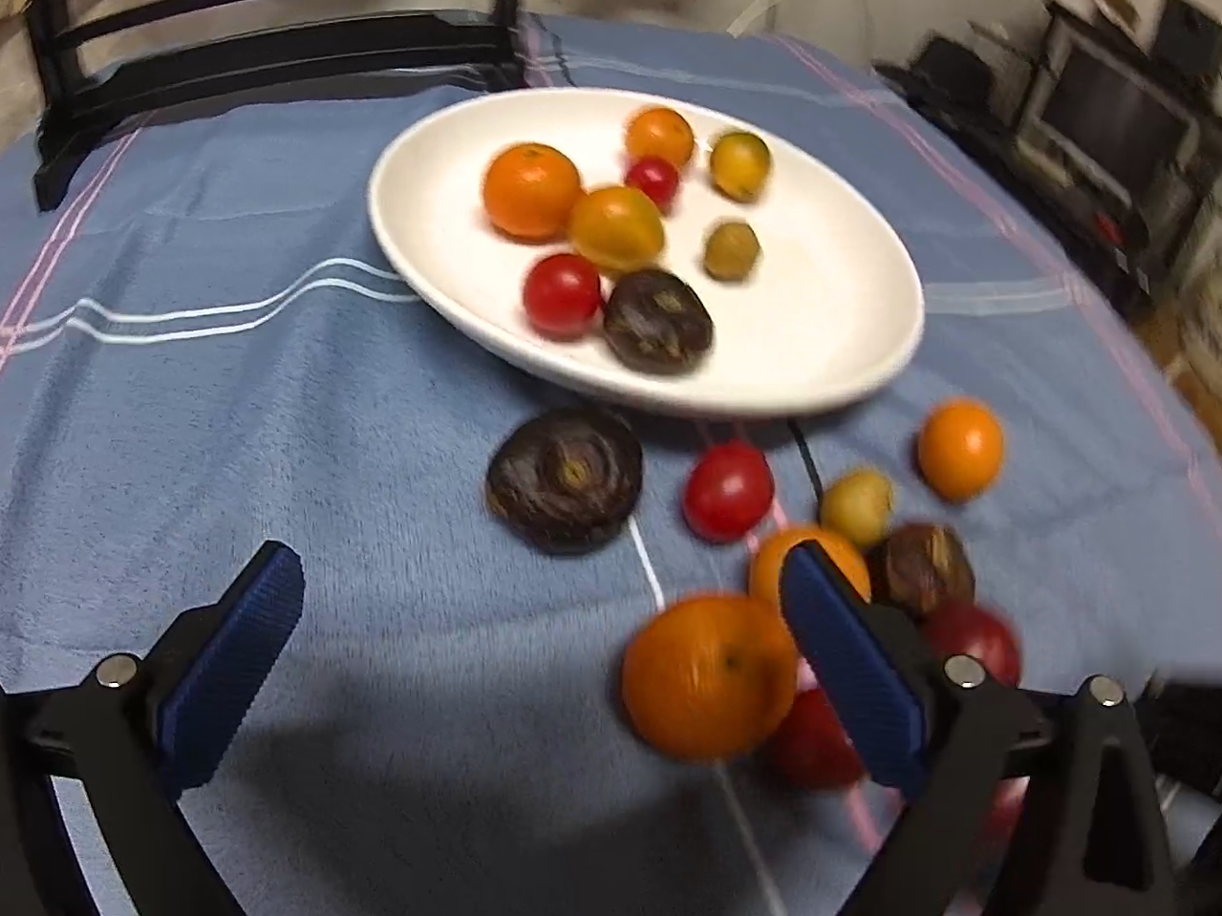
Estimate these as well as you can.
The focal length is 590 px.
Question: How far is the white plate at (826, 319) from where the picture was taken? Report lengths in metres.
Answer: 0.246 metres

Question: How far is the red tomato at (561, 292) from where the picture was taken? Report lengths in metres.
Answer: 0.197 metres

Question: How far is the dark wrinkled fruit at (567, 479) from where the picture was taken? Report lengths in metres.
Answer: 0.163 metres

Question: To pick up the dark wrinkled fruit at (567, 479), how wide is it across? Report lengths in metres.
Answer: 0.041 metres

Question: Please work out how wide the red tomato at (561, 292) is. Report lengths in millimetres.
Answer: 27 millimetres

